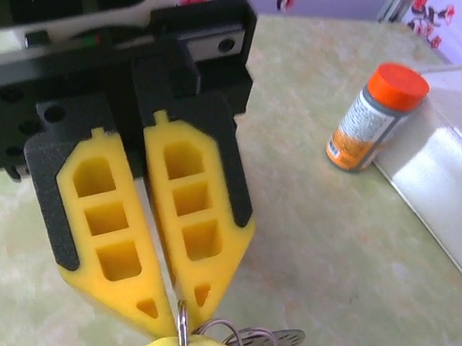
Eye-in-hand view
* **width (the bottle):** 2.0 inches.
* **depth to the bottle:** 13.1 inches.
